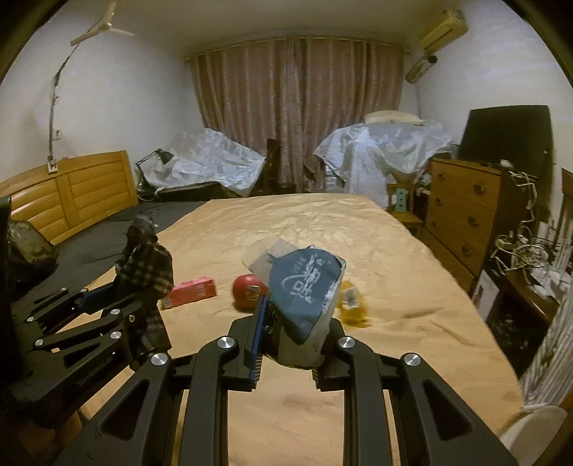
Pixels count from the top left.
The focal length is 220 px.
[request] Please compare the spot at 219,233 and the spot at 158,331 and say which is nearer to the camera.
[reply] the spot at 158,331
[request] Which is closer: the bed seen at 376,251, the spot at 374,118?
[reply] the bed seen at 376,251
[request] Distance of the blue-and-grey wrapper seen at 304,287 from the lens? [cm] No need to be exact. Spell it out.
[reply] nine centimetres
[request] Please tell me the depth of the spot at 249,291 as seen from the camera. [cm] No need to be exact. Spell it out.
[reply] forty-two centimetres
